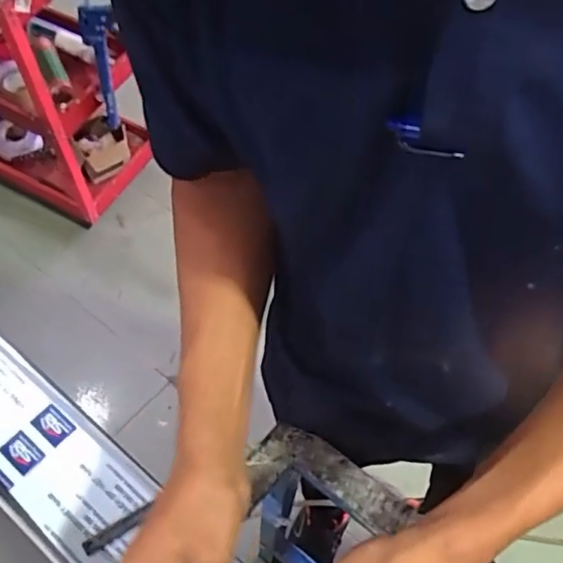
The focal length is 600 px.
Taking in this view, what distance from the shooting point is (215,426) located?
1.322 ft

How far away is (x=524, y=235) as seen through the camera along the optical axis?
0.291m

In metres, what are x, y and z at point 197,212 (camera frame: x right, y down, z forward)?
(-0.065, -0.050, 0.468)

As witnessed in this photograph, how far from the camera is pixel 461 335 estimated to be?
36.1 centimetres

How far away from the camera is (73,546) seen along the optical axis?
523 millimetres

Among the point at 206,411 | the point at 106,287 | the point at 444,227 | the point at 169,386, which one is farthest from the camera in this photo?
the point at 106,287

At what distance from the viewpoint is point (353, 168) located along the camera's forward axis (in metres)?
0.316

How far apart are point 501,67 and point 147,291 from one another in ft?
5.012

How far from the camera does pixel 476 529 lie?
1.076ft

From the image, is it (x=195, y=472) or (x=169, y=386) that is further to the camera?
(x=169, y=386)

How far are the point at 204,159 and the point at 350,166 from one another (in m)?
0.163

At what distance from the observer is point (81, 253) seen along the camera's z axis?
5.791 ft

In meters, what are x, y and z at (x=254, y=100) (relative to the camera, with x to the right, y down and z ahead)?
(-0.015, -0.089, 0.320)

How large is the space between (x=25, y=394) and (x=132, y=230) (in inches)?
48.65

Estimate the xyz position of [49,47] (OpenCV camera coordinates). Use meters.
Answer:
(-0.590, -0.576, 1.585)

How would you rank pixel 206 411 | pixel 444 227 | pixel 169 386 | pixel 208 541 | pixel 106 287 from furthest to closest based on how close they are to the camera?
1. pixel 106 287
2. pixel 169 386
3. pixel 206 411
4. pixel 208 541
5. pixel 444 227

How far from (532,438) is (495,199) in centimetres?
16.4

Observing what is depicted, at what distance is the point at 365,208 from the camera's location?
328 millimetres

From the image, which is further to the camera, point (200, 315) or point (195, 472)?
point (200, 315)

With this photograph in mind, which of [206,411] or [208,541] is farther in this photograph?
[206,411]

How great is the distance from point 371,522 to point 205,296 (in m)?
0.320

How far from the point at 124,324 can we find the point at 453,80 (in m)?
1.490

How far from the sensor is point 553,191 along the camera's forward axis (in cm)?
27.0
